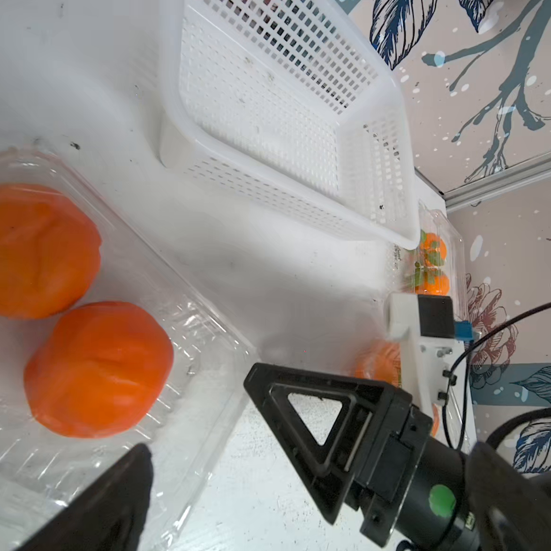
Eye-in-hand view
lateral/vertical alignment correction for the larger orange seen at (15, 252)
left: 15 centimetres, then up: 2 centimetres
Along the gripper's pointing direction, how far is the fingertip plane from the larger orange seen at (15, 252)?
9 centimetres
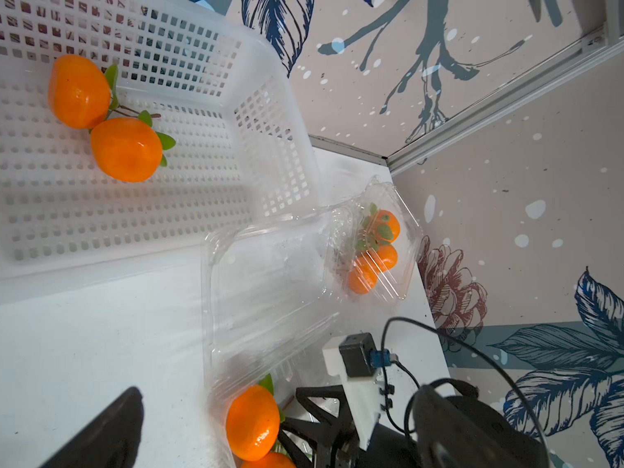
lateral/vertical alignment correction for the larger orange seen at (252, 417)
left: 2 centimetres, then down: 18 centimetres
Along the gripper's pointing direction, how far is the fingertip plane from the larger orange seen at (252, 417)?
11 centimetres
